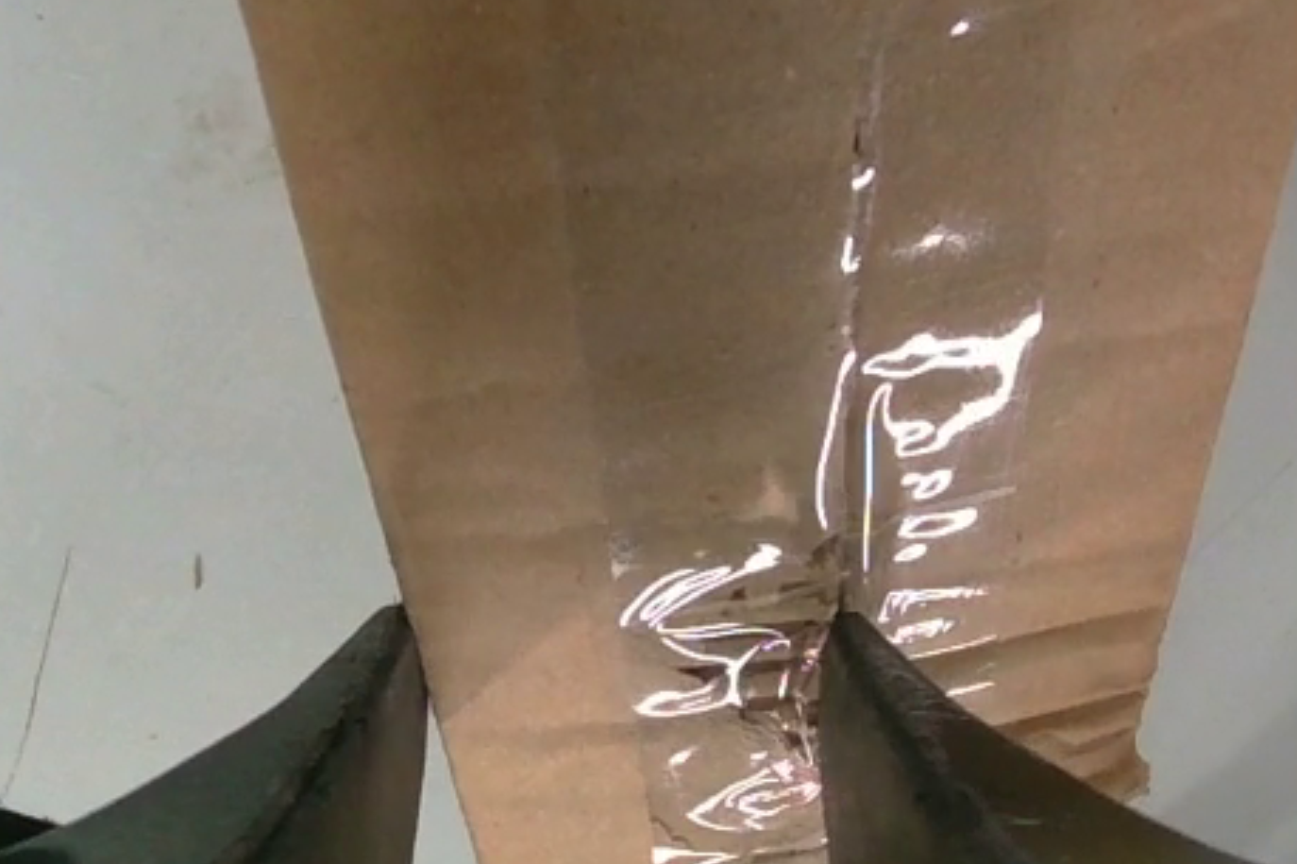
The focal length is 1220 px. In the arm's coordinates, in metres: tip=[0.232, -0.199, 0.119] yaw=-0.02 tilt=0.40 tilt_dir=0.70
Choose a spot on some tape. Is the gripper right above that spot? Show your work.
Tape: at (729, 675)
Where the gripper would land: (626, 640)
Offset right in the picture ~ 0.011 m
Offset up in the picture ~ -0.003 m
Picture right, in the arm's axes = (cos(yaw), sin(yaw)) = (cos(-0.02), sin(-0.02)) = (1.000, -0.020)
Picture up, in the arm's axes = (-sin(yaw), cos(yaw)) = (0.020, 1.000)
Move = offset right * picture right + offset up * picture up = 0.011 * (1.000, -0.020) + (-0.003) * (0.020, 1.000) = (0.011, -0.003) m
New position = tip + move = (0.232, -0.199) + (0.011, -0.003) = (0.243, -0.202) m
Length of the move = sqrt(0.011**2 + (-0.003)**2) = 0.011 m
Lined up (within 0.02 m)? 0.011 < 0.02, so yes
